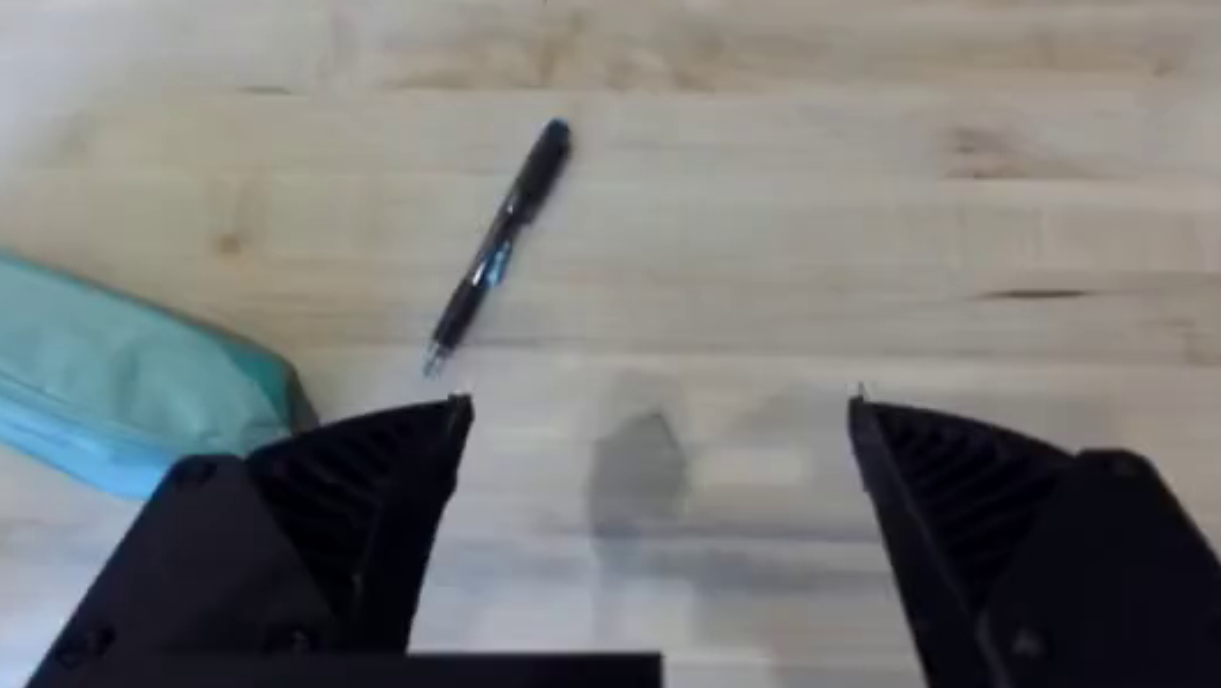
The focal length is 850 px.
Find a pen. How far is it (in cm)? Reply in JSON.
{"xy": [499, 243], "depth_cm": 42.4}
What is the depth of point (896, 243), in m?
0.42
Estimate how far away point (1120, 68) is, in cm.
42.2
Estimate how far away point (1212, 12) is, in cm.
42.3
